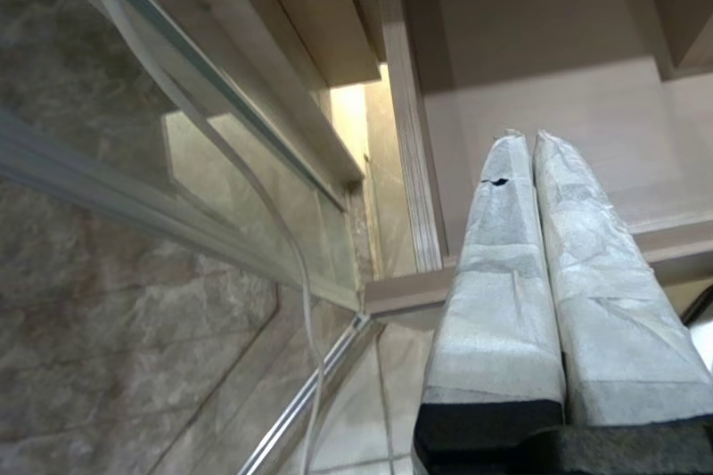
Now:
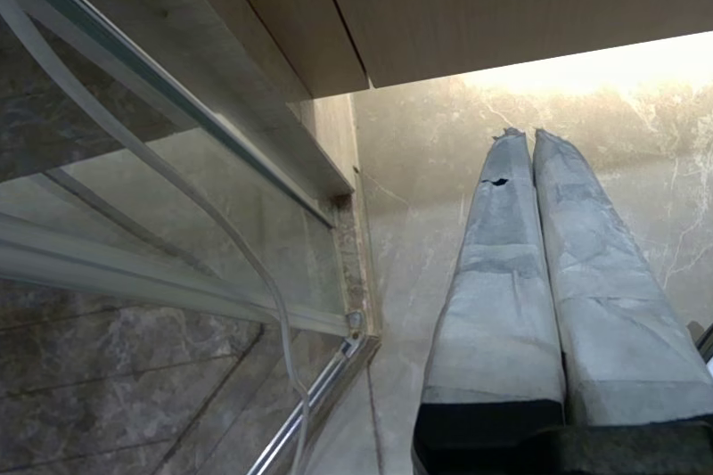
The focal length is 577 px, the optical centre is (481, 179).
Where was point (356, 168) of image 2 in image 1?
[366, 157]
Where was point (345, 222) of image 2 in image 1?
[356, 206]
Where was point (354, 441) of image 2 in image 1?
[364, 410]
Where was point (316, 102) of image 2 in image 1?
[333, 92]
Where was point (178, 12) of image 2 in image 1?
[221, 6]
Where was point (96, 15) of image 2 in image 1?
[160, 8]
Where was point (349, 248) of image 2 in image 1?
[360, 230]
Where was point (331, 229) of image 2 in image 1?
[343, 213]
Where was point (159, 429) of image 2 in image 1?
[183, 397]
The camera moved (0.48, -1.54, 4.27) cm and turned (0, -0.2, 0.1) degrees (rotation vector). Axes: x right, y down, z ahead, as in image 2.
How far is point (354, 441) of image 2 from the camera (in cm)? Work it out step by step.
In image 1: (364, 410)
Lens distortion: small
With the camera's turn undone = (364, 410) rotated by (0, 0.2, -0.1) degrees = (366, 410)
Disparity in y = 410 - 441 = -31 px
Pixels from centre = 410 - 179 = 231 px
Depth = (focal length × move down - pixels from centre × move ahead) / disparity = (577 × (-1.54) - 231 × 4.27) / (-31) = (-888.58 - 986.37) / (-31) = -1874.95 / (-31) = 60.5 cm
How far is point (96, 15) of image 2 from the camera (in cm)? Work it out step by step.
In image 1: (160, 8)
Lens distortion: small
With the camera's turn undone = (160, 8) rotated by (0, 0.2, -0.1) degrees = (162, 9)
Disparity in x = 162 - 96 = 66 px
Pixels from centre = 162 - 481 = -319 px
Depth = (focal length × move right - pixels from centre × move ahead) / disparity = (577 × 0.48 - (-319) × 4.27) / 66 = (276.96 - (-1362.13)) / 66 = 1639.09 / 66 = 24.8 cm
